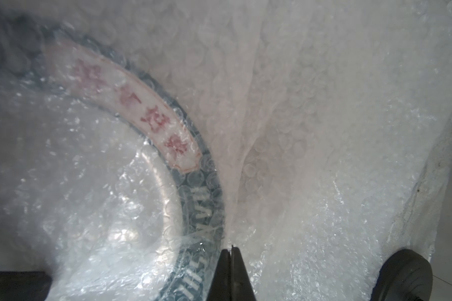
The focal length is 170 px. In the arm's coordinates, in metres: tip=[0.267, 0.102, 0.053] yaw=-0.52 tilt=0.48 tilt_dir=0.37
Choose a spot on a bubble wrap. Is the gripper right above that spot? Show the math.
Bubble wrap: at (319, 92)
Going straight down, the gripper lands at: (217, 221)
Gap right in the picture ≈ 0.089 m
Gap up in the picture ≈ 0.095 m
Picture right, in the arm's axes = (cos(yaw), sin(yaw)) = (cos(-0.52), sin(-0.52)) = (0.868, -0.497)
Picture up, in the arm's axes = (-sin(yaw), cos(yaw)) = (0.497, 0.868)
Move = gap right * picture right + gap up * picture up = 0.089 * (0.868, -0.497) + 0.095 * (0.497, 0.868) = (0.124, 0.038) m
Goal = tip + move = (0.267, 0.102) + (0.124, 0.038) = (0.391, 0.140) m
Length of the move = sqrt(0.124^2 + 0.038^2) = 0.130 m
Lined up (within 0.02 m)? 0.130 >= 0.02, so no
